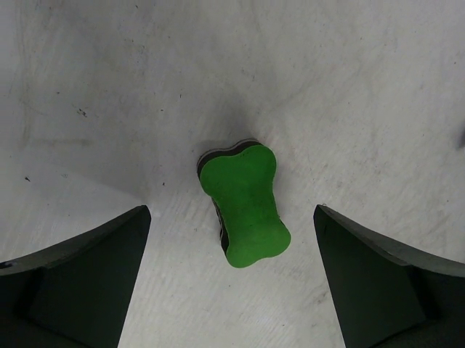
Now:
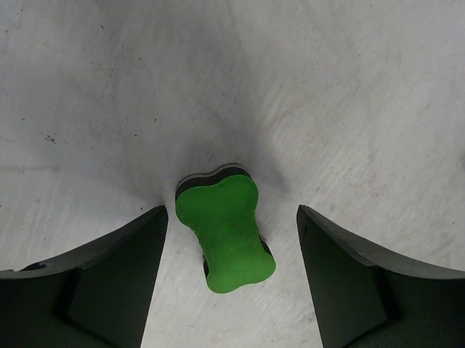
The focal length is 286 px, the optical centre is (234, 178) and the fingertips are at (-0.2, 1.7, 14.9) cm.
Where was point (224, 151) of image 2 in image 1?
[242, 127]
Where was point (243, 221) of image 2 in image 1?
[262, 191]
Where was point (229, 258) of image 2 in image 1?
[249, 229]
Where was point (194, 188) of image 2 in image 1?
[218, 157]
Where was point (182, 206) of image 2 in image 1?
[206, 177]
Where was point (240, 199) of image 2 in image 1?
[260, 169]
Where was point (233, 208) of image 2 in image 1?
[253, 178]
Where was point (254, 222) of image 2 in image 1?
[272, 192]
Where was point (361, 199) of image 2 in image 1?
[365, 176]
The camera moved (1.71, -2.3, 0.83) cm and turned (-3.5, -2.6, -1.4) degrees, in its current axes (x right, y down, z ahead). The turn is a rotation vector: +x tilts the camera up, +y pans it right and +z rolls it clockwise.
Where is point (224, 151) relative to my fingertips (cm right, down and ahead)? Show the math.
Match in image 1: (242, 127)
Lens distortion: small
Corrected for the turn = (242, 127) rotated by (3.5, 2.6, 1.4) degrees = (257, 109)
Shift in y = 109 - 151 = -42 px
Pixels from centre = 109 - 178 = -69 px
Depth = (focal length * move down - pixels from centre * move ahead) / shift = (286 * (-2.3) - (-69) * 0.83) / (-42) = (-657.8 - (-57.27)) / (-42) = -600.53 / (-42) = 14.3 cm
Right of the camera = (x - centre x) * depth / focal length = (224 - 234) * 14.3 / 286 = -0.5 cm
Down from the camera = (y - centre y) * depth / focal length = (151 - 178) * 14.3 / 286 = -1.4 cm
Offset = (right, down, depth) - fingertips = (-0.5, -1.4, 14.3) - (-0.2, 1.7, 14.9) = (-0.3, -3.1, -0.6) cm
Would the fingertips close on that exact spot? no
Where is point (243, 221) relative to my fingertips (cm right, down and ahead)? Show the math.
Match in image 1: (262, 191)
Lens distortion: small
Corrected for the turn = (262, 191) rotated by (3.5, 2.6, 1.4) degrees = (275, 174)
Shift in y = 174 - 221 = -47 px
Pixels from centre = 174 - 178 = -4 px
Depth = (focal length * move down - pixels from centre * move ahead) / shift = (286 * (-2.3) - (-4) * 0.83) / (-47) = (-657.8 - (-3.32)) / (-47) = -654.48 / (-47) = 13.9 cm
Right of the camera = (x - centre x) * depth / focal length = (243 - 234) * 13.9 / 286 = 0.4 cm
Down from the camera = (y - centre y) * depth / focal length = (221 - 178) * 13.9 / 286 = 2.1 cm
Offset = (right, down, depth) - fingertips = (0.4, 2.1, 13.9) - (-0.2, 1.7, 14.9) = (0.6, 0.4, -1.0) cm
Would the fingertips close on that exact spot? yes
